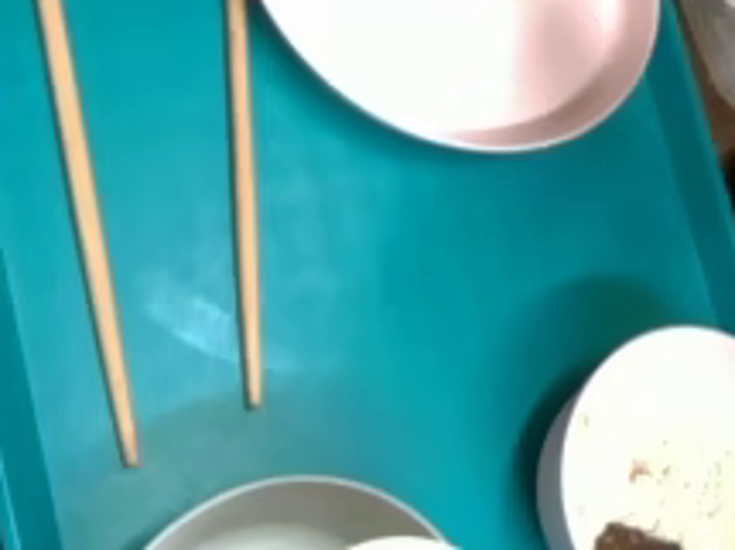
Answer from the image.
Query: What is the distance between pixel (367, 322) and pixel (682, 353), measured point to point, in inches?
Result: Approx. 4.8 inches
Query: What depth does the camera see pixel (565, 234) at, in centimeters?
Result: Approx. 46.8 centimeters
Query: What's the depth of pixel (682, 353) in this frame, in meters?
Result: Approx. 0.429 meters
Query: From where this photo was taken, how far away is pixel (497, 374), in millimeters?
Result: Approx. 443 millimeters
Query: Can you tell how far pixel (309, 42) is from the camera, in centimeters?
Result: Approx. 43.9 centimeters
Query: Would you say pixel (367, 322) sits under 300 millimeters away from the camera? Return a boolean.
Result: False
